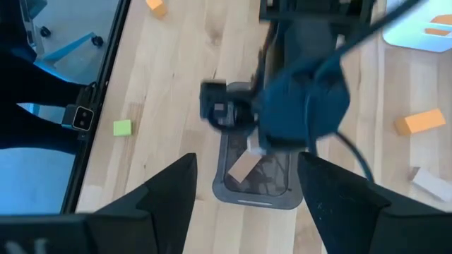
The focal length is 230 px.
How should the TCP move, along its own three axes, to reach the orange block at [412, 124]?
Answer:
32.1 cm to the right / 8.1 cm down / 28.1 cm forward
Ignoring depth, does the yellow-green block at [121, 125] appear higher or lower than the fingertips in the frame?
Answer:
Higher
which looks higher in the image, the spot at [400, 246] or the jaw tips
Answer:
The jaw tips
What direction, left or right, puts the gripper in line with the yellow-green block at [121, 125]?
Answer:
Left
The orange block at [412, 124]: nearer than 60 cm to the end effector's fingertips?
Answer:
Yes
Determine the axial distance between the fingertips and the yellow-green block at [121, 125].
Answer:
Approximately 33.5 cm
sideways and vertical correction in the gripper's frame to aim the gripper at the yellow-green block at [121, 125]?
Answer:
21.8 cm to the left / 10.4 cm down
